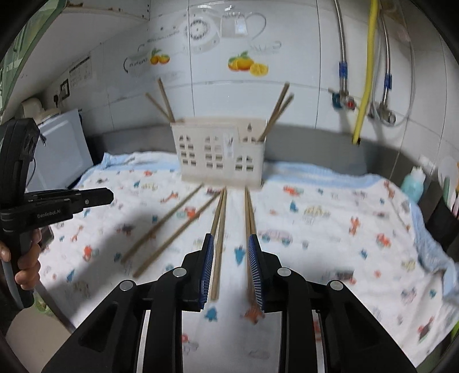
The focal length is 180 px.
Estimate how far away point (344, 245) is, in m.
0.244
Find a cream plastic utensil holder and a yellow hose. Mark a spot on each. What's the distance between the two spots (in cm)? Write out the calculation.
Cream plastic utensil holder: pixel (217, 150), depth ≈ 33.8 cm
Yellow hose: pixel (356, 131), depth ≈ 36.3 cm
Offset in the image plane ≈ 37.5 cm
Depth offset = 36.3 - 33.8 = 2.5 cm
Distance = sqrt(offset in the image plane^2 + depth offset^2) = sqrt(37.5^2 + 2.5^2) = 37.6 cm
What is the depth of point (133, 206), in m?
0.347
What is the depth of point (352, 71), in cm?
28.0
